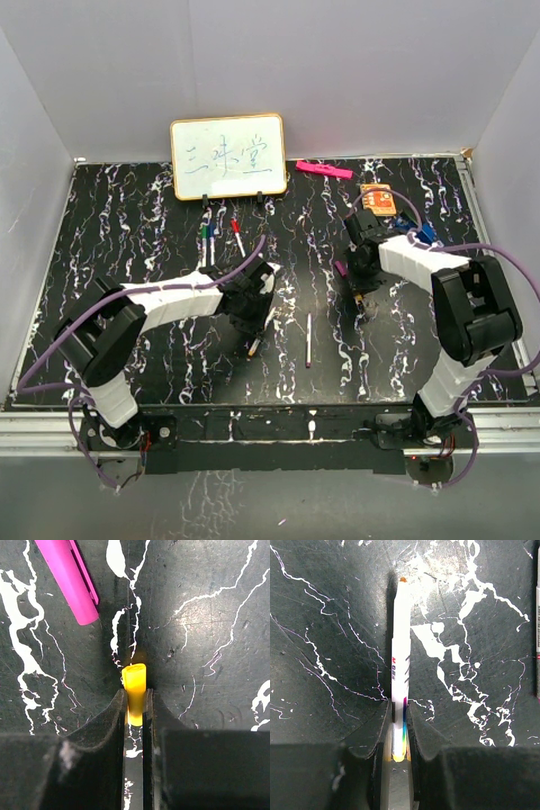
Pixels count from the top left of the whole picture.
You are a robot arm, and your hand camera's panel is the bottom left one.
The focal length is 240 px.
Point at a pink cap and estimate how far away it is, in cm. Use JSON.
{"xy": [69, 576], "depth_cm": 10.5}
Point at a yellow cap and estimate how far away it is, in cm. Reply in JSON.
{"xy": [134, 691], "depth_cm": 14.0}
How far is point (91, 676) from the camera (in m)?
0.145
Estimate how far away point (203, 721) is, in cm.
16.6
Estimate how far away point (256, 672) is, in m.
0.146
